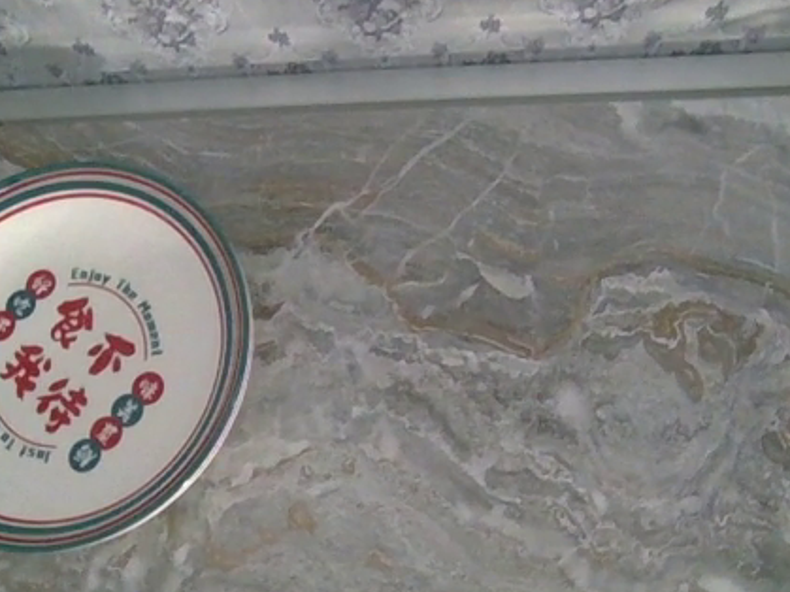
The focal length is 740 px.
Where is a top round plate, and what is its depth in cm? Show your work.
Pixel: (57, 378)
Endpoints: (59, 166), (59, 547)
Apparent span = 547 - 166 = 381 px
Physical span ~ 19.7 cm
Distance = focal length * physical span / apparent span = 740 * 19.7 / 381 = 38.3 cm
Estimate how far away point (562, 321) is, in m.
0.365
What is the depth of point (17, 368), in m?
0.376
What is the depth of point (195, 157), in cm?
41.6
